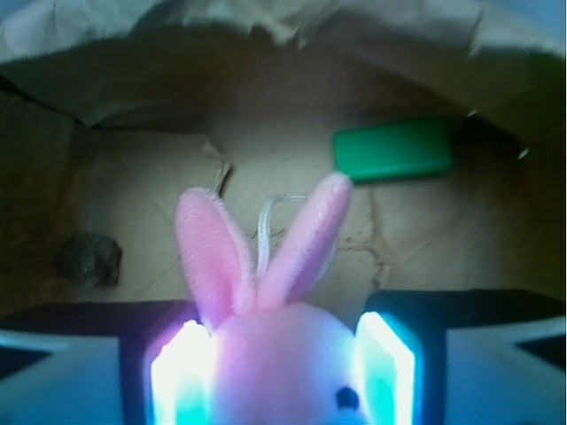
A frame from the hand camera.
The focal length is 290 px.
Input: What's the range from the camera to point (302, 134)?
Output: The camera is 18.5 cm from point (302, 134).
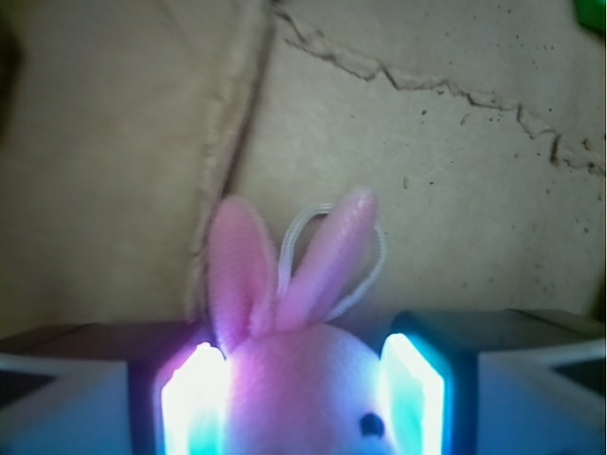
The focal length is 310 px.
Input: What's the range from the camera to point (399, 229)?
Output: The camera is 7.6 cm from point (399, 229).
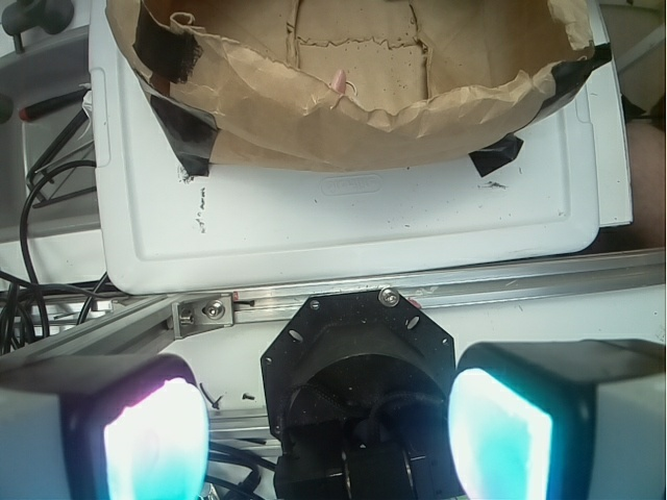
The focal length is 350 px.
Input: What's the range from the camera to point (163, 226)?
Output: The camera is 28.2 cm from point (163, 226).
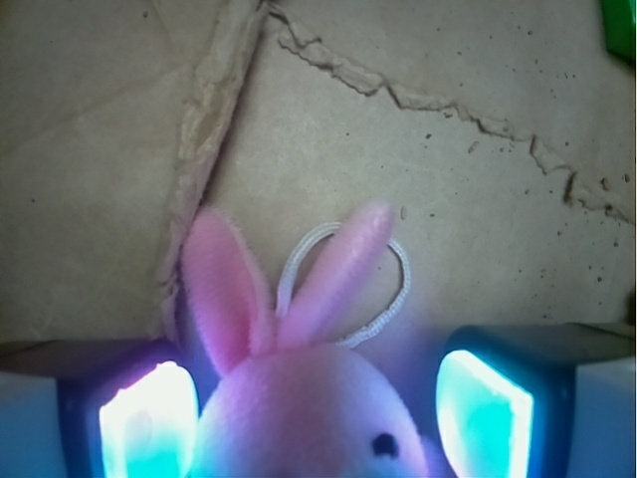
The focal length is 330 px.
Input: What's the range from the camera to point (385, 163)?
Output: The camera is 7.0 cm from point (385, 163).
